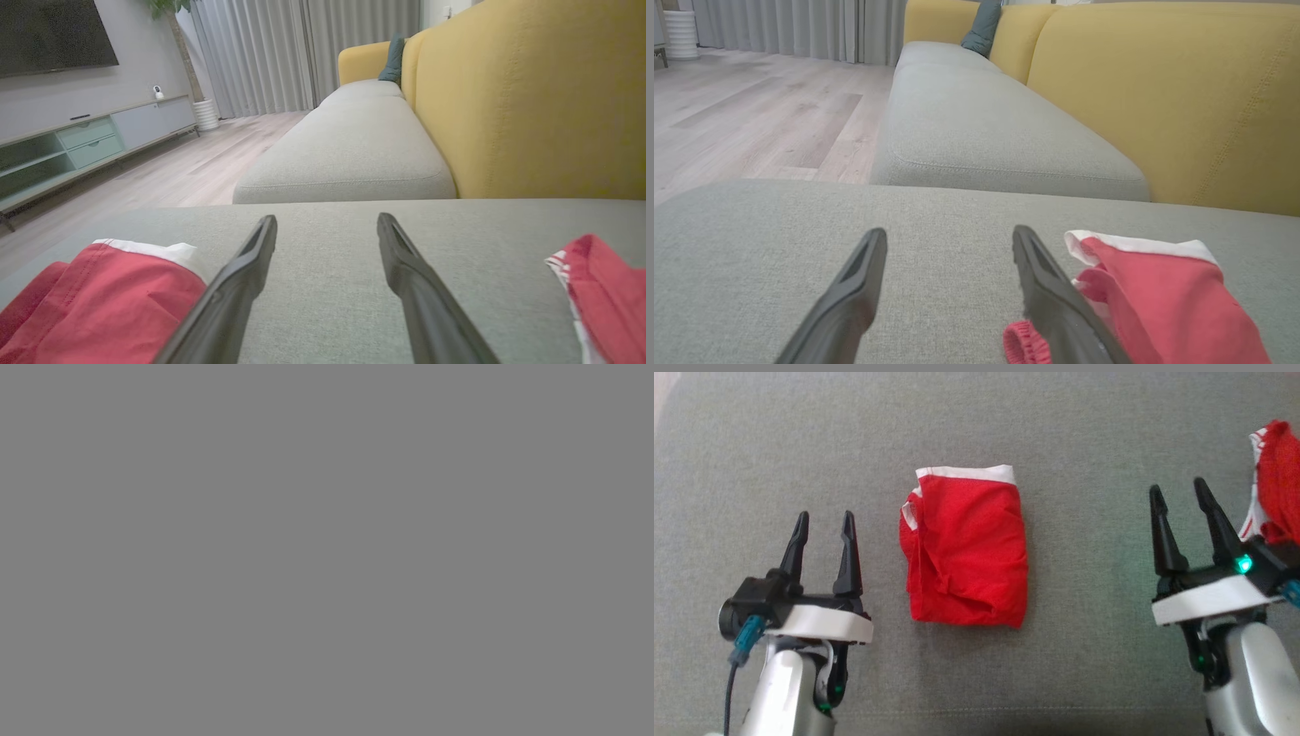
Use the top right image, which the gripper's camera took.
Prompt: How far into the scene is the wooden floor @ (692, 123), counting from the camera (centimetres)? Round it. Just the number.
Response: 134

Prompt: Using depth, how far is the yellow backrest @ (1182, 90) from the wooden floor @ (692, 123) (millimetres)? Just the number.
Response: 1826

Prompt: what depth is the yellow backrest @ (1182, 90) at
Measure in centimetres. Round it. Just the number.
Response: 69

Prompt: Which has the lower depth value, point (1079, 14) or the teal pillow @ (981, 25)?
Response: point (1079, 14)

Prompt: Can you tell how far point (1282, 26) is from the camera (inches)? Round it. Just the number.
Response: 22

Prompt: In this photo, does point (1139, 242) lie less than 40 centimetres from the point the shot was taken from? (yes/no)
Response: Yes.

